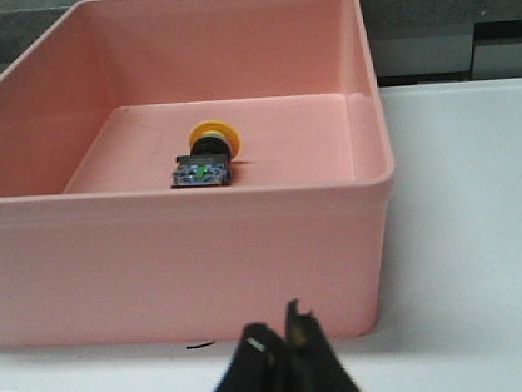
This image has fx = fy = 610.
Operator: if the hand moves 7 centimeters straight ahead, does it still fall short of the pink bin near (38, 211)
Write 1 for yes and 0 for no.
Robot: 1
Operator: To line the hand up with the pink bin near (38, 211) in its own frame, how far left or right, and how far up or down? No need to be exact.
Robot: Left 11 centimeters, then down 3 centimeters.
